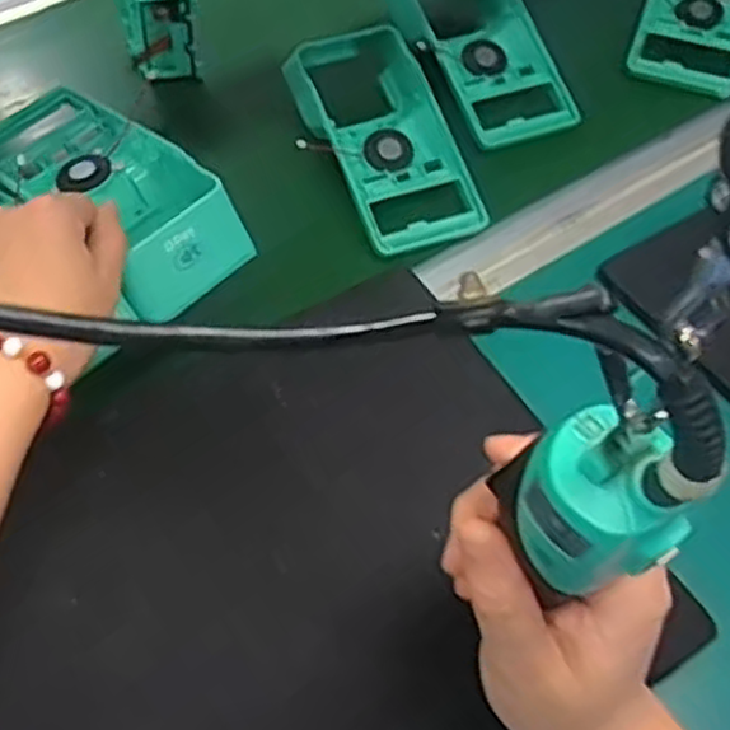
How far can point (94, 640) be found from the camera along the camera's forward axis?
401 millimetres

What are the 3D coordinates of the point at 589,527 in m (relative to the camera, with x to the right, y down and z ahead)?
(0.057, 0.042, 0.249)

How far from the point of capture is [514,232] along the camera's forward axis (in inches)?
30.30

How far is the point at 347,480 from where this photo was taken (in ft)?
1.520

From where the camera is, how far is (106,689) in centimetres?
39.1

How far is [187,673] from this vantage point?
403 mm

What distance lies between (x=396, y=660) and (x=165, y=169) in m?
0.290

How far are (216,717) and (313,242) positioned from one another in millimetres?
311

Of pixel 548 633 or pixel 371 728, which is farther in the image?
pixel 371 728

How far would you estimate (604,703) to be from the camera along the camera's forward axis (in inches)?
13.00

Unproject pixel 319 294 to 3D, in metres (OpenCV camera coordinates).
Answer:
(-0.032, -0.048, 0.598)

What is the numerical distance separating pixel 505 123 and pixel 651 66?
5.40 inches

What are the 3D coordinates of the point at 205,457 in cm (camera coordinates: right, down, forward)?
(-8.3, 4.7, 45.6)

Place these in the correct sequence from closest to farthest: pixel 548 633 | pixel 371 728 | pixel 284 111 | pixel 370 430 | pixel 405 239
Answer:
pixel 548 633 < pixel 371 728 < pixel 370 430 < pixel 405 239 < pixel 284 111

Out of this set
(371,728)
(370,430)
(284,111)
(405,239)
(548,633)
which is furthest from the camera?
(284,111)

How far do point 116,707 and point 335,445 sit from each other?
0.533ft

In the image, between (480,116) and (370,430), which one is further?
(480,116)

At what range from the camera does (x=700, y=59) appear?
695mm

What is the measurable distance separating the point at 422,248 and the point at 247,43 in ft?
1.542

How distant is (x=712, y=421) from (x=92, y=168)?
0.406 metres

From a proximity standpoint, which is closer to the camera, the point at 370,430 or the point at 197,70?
the point at 370,430

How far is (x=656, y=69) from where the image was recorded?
694 millimetres

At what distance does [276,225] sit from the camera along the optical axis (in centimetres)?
62.5
